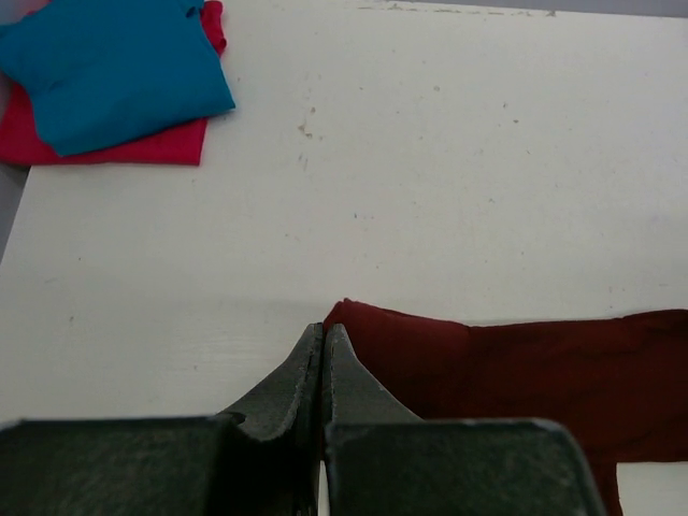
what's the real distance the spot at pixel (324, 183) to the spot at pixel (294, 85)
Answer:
0.147 m
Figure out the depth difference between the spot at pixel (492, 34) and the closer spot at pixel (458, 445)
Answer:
0.549 m
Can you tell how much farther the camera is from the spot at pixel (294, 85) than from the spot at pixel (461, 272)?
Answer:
0.078 m
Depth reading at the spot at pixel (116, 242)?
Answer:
0.433 m
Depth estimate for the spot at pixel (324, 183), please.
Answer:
0.476 m
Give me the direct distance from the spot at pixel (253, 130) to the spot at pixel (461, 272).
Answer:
0.291 m
